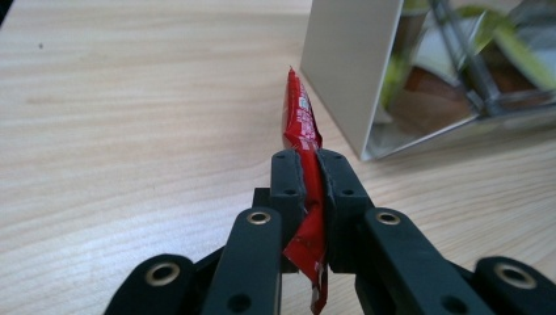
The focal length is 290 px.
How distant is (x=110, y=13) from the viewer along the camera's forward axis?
0.305 meters

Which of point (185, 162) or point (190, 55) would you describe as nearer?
point (185, 162)

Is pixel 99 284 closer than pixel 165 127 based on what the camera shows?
Yes

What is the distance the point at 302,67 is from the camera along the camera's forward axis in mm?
269

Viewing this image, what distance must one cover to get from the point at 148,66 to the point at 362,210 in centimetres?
24.2

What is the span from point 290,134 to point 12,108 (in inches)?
8.28

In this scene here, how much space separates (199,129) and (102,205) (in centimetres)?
8.0

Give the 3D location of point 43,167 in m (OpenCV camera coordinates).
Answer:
(-0.143, 0.006, 0.172)

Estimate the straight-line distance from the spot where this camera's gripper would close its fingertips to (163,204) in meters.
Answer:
0.095

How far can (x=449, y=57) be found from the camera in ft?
0.484

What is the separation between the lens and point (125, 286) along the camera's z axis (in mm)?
53

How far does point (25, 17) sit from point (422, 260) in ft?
1.277

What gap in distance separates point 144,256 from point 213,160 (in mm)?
72

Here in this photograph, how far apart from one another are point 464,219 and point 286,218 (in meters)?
0.165

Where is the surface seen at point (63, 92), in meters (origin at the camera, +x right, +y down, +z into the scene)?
(-0.164, -0.050, 0.216)

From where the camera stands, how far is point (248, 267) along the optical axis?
5.6 centimetres

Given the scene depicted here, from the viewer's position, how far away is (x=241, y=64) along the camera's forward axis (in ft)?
0.898

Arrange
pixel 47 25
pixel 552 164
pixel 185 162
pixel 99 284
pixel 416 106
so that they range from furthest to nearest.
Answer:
1. pixel 47 25
2. pixel 552 164
3. pixel 185 162
4. pixel 416 106
5. pixel 99 284

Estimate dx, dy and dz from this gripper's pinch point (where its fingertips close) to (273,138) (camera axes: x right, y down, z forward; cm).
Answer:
(-1.3, -2.2, 10.0)

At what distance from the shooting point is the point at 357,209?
7.8cm

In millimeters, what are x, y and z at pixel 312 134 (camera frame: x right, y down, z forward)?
(15, -10, 120)

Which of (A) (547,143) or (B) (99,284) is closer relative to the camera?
(B) (99,284)

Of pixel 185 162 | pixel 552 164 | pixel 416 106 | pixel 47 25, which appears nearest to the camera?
pixel 416 106

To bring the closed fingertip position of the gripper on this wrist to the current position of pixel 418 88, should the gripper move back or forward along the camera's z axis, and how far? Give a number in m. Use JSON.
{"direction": "forward", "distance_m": 0.050}

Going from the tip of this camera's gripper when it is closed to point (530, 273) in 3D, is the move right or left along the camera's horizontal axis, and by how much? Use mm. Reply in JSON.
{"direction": "right", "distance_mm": 39}

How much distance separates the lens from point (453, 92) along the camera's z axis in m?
0.145

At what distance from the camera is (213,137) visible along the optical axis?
0.206m
